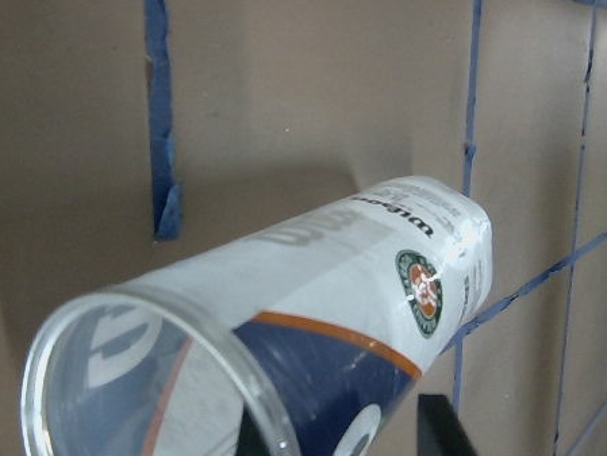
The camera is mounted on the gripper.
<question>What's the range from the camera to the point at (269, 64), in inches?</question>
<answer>It's roughly 10.0 inches from the lens.</answer>
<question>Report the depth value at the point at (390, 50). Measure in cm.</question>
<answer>Looks like 32.0 centimeters.</answer>
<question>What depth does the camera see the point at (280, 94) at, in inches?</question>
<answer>Depth: 10.4 inches.</answer>
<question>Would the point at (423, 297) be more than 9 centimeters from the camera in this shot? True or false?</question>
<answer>True</answer>
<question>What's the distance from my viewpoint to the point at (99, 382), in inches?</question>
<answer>The point at (99, 382) sits about 7.1 inches away.</answer>
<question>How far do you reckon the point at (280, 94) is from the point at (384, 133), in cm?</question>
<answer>Somewhere around 8.4 centimeters.</answer>
